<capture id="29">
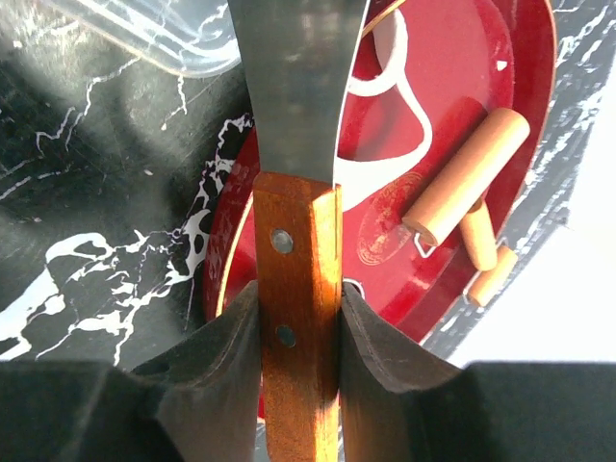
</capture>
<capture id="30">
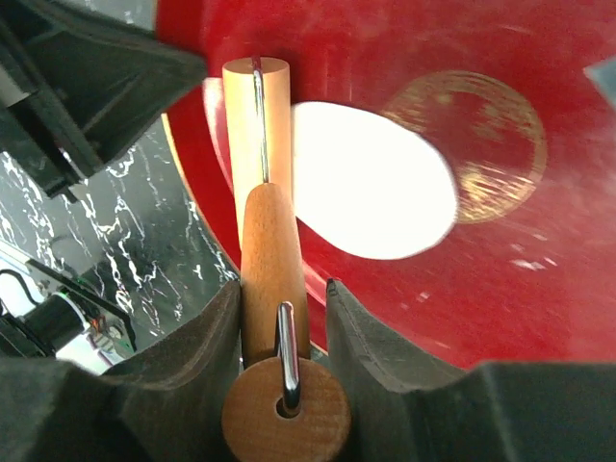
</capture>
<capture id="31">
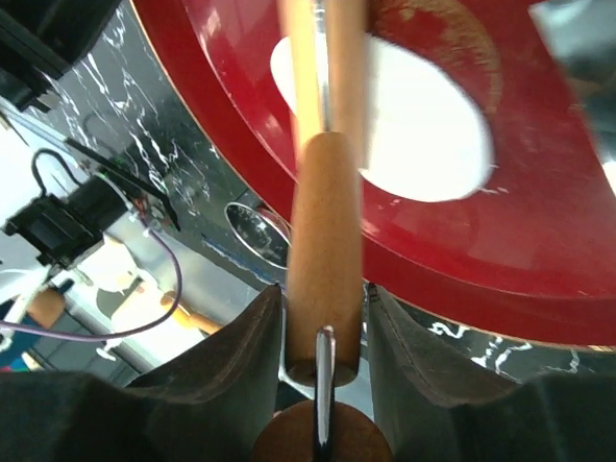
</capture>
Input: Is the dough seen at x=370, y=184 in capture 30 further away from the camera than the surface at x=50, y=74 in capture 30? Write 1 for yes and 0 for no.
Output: 1
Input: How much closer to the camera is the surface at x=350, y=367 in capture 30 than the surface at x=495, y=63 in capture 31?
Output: 0.065 metres
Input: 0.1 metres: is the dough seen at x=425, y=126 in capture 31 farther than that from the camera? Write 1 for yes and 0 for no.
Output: 1
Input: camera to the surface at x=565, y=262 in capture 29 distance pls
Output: 0.684 metres
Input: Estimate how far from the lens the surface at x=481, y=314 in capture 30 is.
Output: 0.224 metres
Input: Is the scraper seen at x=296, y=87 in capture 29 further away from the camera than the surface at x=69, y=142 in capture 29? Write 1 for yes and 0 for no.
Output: 0
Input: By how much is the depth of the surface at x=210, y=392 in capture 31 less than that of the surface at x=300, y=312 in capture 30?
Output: 0.067 metres
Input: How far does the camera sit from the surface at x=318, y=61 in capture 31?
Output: 0.172 metres
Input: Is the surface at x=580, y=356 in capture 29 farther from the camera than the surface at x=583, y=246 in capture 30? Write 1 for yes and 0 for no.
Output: 1
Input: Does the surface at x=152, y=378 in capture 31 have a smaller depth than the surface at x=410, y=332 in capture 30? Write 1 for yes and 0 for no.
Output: 1
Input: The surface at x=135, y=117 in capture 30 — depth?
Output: 0.206 metres
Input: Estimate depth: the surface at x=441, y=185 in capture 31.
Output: 0.222 metres
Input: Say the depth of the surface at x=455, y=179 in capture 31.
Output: 0.214 metres
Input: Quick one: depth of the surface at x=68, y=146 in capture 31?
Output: 0.614 metres
